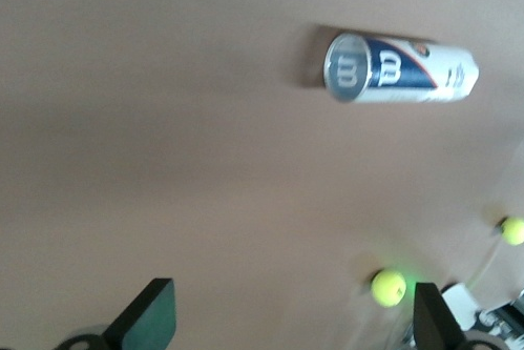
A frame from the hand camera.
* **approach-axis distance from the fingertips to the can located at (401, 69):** 12 inches
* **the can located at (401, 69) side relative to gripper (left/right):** right
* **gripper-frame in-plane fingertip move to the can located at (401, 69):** right 4 inches, then up 5 inches
